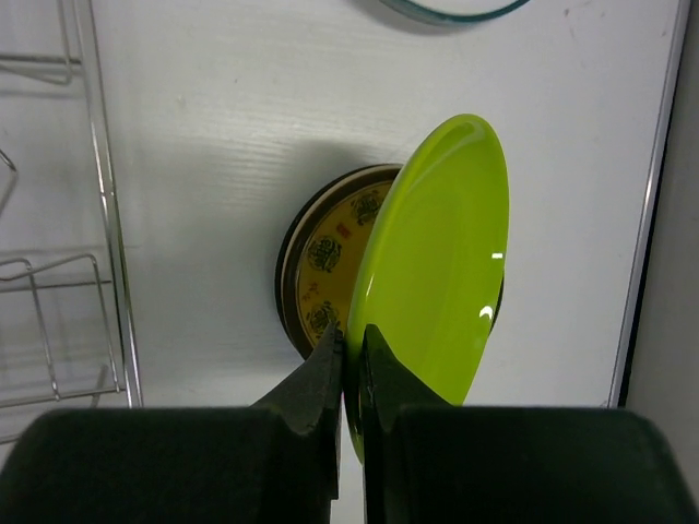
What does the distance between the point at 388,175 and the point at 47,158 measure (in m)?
0.18

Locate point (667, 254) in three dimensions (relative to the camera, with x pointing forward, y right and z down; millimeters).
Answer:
(398, 294, -9)

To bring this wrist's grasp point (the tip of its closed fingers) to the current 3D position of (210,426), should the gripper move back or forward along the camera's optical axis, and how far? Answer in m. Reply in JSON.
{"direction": "back", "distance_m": 0.116}

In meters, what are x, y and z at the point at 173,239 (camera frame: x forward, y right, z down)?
(0.253, -0.107, -0.015)

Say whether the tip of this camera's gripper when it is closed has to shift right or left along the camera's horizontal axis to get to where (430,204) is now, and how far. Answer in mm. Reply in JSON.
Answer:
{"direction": "right", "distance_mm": 36}

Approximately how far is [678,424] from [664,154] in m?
0.26

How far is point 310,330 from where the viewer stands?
253 millimetres

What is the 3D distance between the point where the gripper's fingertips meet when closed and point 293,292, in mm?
104

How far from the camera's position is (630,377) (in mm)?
450

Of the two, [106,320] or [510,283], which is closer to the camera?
[106,320]

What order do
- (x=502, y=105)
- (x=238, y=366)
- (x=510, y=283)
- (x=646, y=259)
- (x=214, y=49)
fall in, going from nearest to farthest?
(x=214, y=49), (x=238, y=366), (x=502, y=105), (x=510, y=283), (x=646, y=259)

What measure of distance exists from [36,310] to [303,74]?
8.04 inches

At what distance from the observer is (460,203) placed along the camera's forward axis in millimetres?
210

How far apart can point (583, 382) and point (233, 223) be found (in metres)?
0.33

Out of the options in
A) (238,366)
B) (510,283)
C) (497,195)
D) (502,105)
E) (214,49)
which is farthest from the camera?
(510,283)

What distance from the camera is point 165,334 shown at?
26.2 centimetres

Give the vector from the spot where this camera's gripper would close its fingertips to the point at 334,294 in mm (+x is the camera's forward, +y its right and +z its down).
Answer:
(106, -10, -6)

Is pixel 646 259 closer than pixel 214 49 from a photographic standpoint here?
No

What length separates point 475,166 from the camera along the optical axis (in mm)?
203

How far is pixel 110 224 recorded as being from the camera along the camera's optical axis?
0.791ft

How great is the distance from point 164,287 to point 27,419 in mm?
108

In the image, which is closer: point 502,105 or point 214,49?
point 214,49

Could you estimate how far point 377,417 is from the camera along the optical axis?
0.236 feet

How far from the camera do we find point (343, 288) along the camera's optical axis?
0.26 metres

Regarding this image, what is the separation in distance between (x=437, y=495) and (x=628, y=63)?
1.325ft

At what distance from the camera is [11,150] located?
221mm

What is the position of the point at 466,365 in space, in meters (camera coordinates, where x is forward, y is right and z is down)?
(0.226, 0.059, 0.053)
